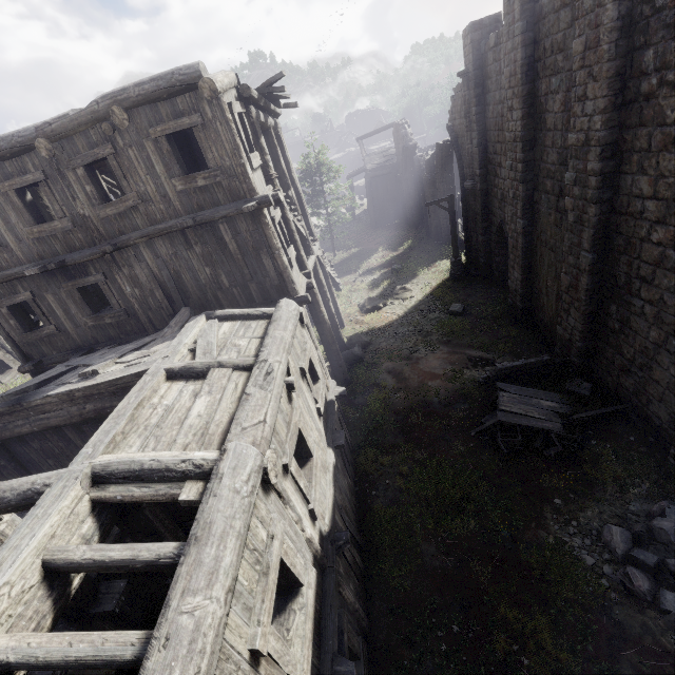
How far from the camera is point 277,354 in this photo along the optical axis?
586cm

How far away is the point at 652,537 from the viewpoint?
7.21 m

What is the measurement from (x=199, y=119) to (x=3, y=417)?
7.68 m

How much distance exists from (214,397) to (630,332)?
10444mm

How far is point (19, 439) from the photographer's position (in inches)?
289

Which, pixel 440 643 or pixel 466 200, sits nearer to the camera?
pixel 440 643

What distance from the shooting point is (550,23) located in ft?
31.3

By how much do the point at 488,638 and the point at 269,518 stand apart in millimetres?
5385

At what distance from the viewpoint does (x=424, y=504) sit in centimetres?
830

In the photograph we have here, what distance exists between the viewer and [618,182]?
827cm

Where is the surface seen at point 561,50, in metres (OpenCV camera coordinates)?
(6.17, -7.91, 9.29)

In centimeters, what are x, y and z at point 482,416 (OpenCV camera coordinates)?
(478, 259, 1112)

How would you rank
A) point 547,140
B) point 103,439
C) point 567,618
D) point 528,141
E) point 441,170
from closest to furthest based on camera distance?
point 103,439 → point 567,618 → point 547,140 → point 528,141 → point 441,170

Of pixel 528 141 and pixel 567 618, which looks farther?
pixel 528 141

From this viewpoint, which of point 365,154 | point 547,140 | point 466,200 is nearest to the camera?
point 547,140

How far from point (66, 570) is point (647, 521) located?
1070cm

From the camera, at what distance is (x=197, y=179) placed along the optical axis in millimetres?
8461

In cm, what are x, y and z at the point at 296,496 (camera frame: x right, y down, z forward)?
(-62, 243, 517)

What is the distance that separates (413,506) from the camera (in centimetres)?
883

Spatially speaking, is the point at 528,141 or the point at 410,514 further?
the point at 528,141

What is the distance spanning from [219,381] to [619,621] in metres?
8.39

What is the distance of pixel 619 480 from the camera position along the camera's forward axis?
8500 millimetres

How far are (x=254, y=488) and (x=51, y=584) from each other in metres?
2.26
